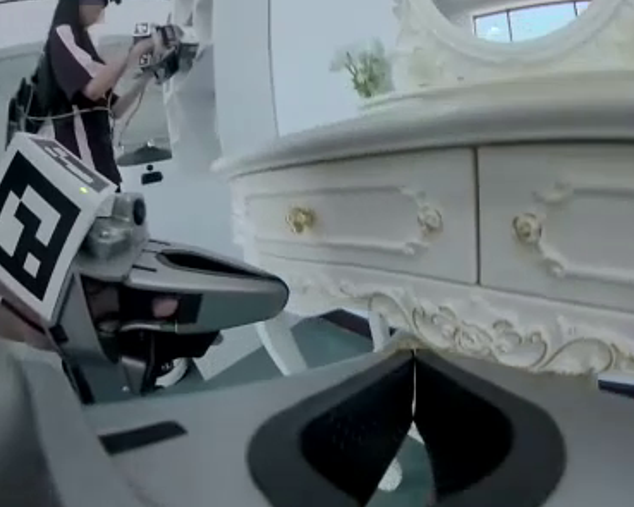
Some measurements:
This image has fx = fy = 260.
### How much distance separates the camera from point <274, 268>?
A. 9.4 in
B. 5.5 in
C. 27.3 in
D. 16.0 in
D. 16.0 in

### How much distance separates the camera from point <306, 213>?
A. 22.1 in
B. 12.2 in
B. 12.2 in

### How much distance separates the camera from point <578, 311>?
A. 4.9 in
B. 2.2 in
A. 4.9 in

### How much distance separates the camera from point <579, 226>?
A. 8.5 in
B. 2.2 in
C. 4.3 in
C. 4.3 in

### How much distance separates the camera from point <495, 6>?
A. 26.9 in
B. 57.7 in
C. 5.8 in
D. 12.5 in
D. 12.5 in

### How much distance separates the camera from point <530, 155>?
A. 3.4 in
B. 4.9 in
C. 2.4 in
B. 4.9 in

